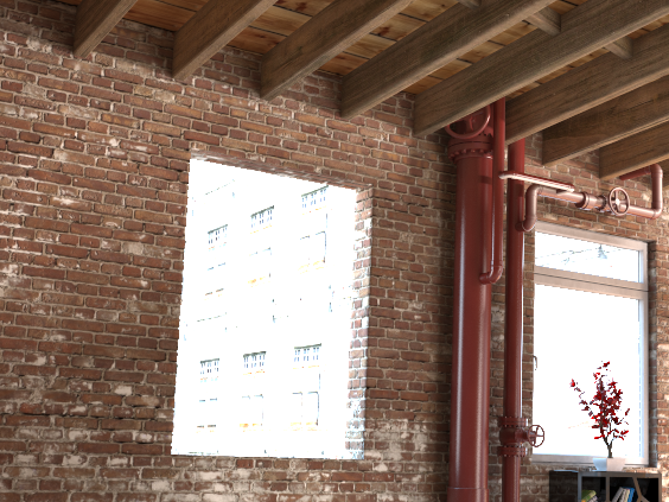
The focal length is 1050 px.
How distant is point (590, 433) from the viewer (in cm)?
777

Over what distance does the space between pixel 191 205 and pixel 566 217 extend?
31.2 metres

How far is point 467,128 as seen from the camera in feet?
23.0

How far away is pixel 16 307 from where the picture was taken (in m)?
5.67

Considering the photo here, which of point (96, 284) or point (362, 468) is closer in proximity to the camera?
point (96, 284)

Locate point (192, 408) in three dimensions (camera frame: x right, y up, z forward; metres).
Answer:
(-4.78, -5.37, 35.72)

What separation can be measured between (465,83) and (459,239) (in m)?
1.03

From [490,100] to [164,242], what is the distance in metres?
2.20

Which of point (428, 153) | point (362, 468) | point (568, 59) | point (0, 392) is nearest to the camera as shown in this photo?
point (0, 392)

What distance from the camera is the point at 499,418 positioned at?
276 inches

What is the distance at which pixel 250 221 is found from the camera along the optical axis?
33.7m

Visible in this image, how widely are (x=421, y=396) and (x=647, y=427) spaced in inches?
88.0

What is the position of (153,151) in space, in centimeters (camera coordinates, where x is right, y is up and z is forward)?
(-105, 58, 621)

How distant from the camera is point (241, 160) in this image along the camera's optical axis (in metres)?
6.58

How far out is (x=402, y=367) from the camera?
6876mm

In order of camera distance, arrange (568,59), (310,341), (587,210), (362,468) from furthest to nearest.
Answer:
(310,341) > (587,210) > (362,468) > (568,59)

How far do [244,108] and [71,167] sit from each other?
117 cm

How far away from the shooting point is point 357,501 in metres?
6.55

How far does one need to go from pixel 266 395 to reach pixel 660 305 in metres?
23.7

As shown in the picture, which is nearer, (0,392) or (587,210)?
(0,392)

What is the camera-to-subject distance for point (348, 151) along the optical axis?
22.6ft

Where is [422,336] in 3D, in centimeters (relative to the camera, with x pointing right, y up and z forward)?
(60, -57, 699)

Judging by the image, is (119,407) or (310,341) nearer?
(119,407)
